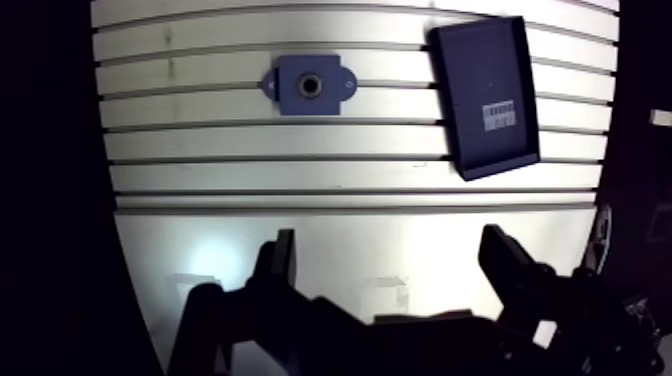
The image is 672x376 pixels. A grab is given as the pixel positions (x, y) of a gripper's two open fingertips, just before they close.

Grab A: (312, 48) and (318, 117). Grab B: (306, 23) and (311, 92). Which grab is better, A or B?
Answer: A

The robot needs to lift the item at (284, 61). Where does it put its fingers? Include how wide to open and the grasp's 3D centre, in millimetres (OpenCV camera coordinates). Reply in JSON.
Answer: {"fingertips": [[318, 48], [319, 117]], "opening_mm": 90, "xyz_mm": [-3, -137, 472]}

